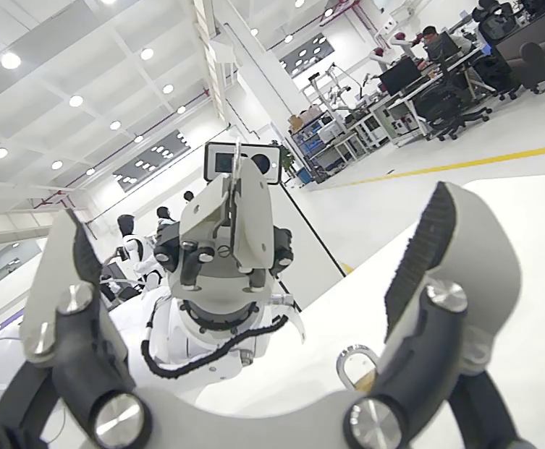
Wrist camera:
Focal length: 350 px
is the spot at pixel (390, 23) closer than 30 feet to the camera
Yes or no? yes
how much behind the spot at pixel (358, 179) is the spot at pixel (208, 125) 3.6 feet behind.
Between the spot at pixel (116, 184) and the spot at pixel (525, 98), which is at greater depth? I think the spot at pixel (116, 184).
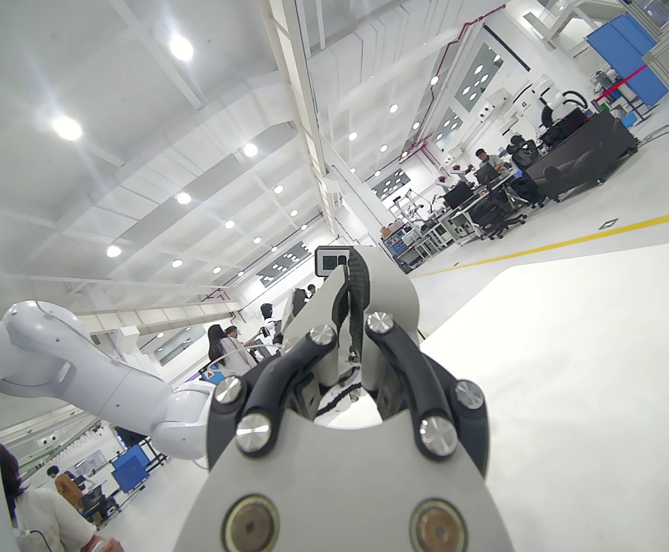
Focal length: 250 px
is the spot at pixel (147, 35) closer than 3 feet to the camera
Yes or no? no
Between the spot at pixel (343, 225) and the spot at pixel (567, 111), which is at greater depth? I think the spot at pixel (343, 225).
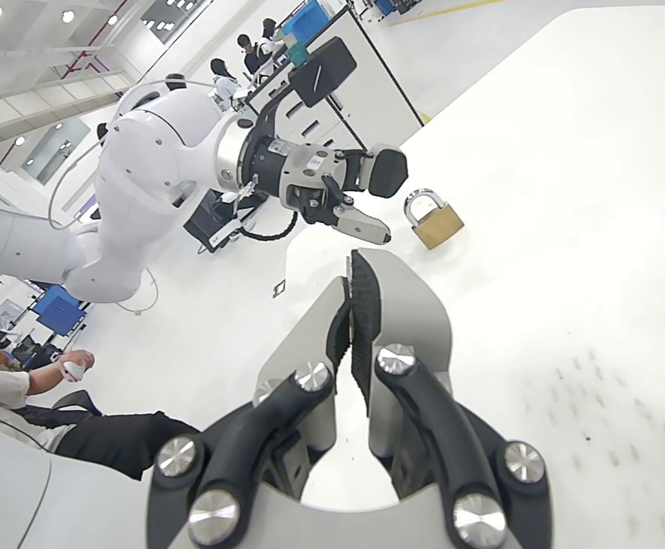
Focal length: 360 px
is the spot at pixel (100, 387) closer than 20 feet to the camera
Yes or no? yes
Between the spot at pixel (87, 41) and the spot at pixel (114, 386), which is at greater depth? I think the spot at pixel (87, 41).
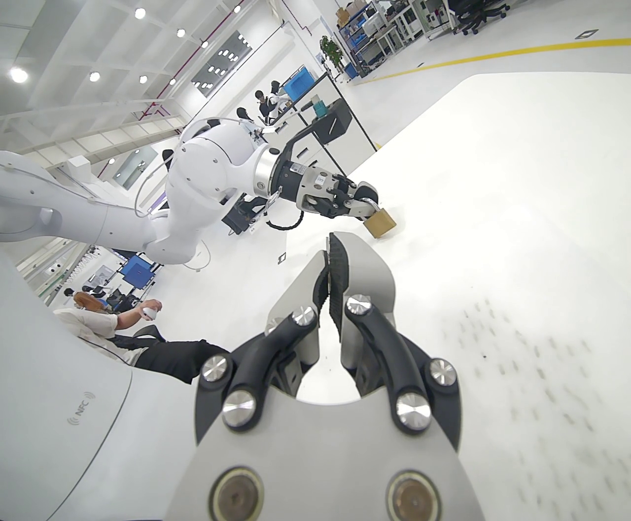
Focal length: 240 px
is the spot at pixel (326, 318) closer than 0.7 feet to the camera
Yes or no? no
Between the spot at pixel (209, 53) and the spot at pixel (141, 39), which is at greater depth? I think the spot at pixel (209, 53).
